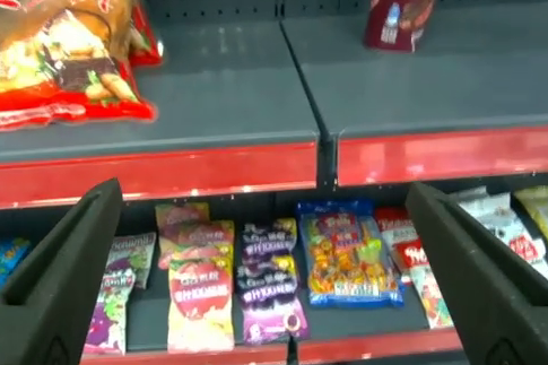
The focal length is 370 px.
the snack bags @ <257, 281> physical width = 109 millimetres
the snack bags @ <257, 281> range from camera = 667 millimetres
